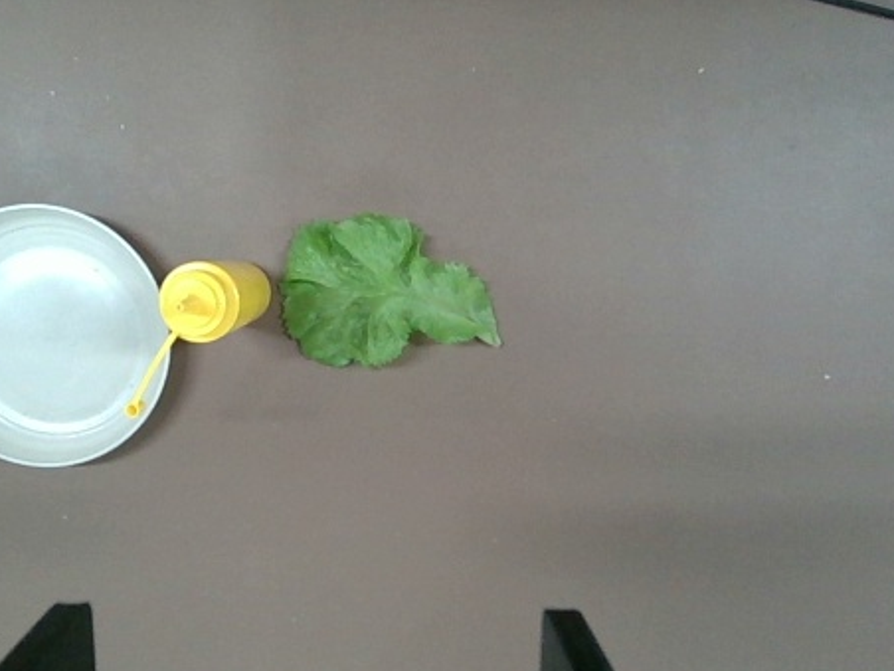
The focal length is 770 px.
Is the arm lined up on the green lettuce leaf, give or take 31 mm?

No

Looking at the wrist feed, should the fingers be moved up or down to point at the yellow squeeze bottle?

up

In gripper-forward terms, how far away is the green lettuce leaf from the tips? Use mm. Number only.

408

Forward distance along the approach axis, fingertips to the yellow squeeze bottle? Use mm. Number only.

279

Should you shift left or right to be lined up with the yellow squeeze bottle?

left

